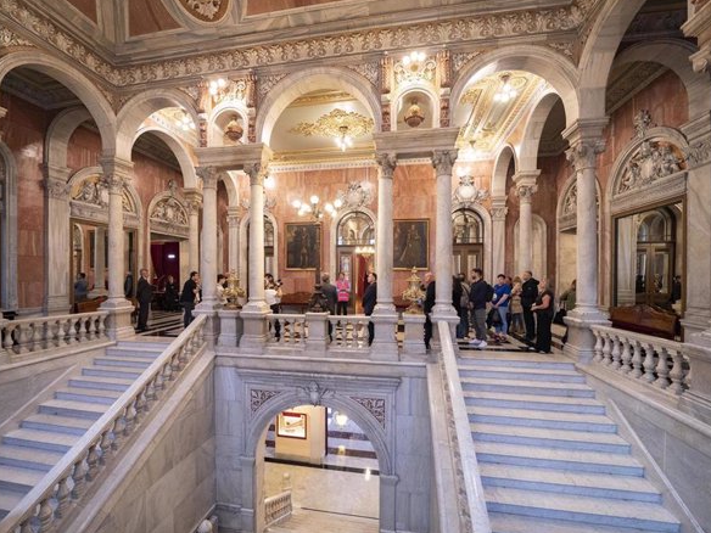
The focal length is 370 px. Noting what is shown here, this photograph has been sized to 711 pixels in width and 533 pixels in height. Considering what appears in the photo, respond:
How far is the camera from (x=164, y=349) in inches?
254

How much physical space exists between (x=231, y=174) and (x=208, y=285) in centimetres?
664

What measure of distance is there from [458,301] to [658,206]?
14.5ft

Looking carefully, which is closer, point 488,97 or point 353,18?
point 353,18

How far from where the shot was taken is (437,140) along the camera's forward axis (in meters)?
6.40

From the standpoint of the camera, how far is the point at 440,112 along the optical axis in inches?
255

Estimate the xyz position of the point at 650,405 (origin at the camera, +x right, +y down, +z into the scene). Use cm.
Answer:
(314, 149, 392)

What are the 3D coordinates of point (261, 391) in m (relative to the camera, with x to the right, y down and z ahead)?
(-1.71, 2.25, 6.53)

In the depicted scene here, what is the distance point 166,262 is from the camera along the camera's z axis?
50.8 ft

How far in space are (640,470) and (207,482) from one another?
6.25 m

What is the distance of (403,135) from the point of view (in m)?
6.50

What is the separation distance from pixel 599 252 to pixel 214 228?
9.02 metres

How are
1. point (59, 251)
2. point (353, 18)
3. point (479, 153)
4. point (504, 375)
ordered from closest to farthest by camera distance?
point (504, 375) → point (353, 18) → point (59, 251) → point (479, 153)

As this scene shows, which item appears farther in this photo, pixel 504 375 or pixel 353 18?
pixel 353 18

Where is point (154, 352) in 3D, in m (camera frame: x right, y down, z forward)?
(-3.84, 1.64, 6.87)

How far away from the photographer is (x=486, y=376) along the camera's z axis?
5.46 metres

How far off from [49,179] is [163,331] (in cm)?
451

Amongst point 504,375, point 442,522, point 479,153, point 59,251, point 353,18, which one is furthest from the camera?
point 479,153

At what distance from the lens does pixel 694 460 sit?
3310 millimetres

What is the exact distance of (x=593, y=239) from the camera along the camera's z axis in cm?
602

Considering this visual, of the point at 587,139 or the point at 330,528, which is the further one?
the point at 330,528

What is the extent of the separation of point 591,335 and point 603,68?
13.6ft

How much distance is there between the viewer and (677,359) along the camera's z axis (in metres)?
3.93
